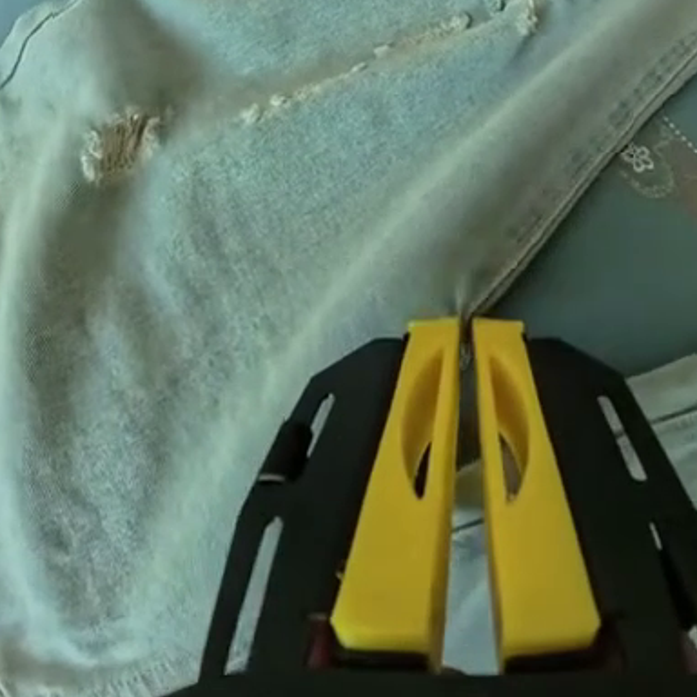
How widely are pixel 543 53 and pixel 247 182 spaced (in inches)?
11.05

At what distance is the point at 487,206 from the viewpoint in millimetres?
351

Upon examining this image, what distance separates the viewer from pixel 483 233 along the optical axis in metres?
0.346

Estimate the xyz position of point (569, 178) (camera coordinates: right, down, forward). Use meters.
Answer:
(0.168, -0.134, 0.359)

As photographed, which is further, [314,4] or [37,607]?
[314,4]

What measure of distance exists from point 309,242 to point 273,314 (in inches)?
2.26

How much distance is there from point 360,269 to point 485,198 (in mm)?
107

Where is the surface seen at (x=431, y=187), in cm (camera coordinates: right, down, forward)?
(5.8, -11.7, 35.9)

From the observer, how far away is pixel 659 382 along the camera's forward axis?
0.314 m

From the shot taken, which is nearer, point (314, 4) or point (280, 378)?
point (280, 378)

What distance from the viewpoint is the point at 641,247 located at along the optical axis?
34.4 cm

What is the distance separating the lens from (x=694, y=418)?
0.307 m

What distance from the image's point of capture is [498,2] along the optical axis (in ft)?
1.323

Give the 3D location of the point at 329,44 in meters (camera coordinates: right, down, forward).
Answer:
(-0.026, -0.257, 0.396)

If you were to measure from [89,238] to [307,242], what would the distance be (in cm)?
16.3

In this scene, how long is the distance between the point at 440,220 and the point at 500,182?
5.9cm

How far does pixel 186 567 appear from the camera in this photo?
0.980 ft

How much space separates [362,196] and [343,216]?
21mm

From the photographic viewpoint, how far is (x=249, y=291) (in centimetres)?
35.2

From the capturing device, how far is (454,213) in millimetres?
349
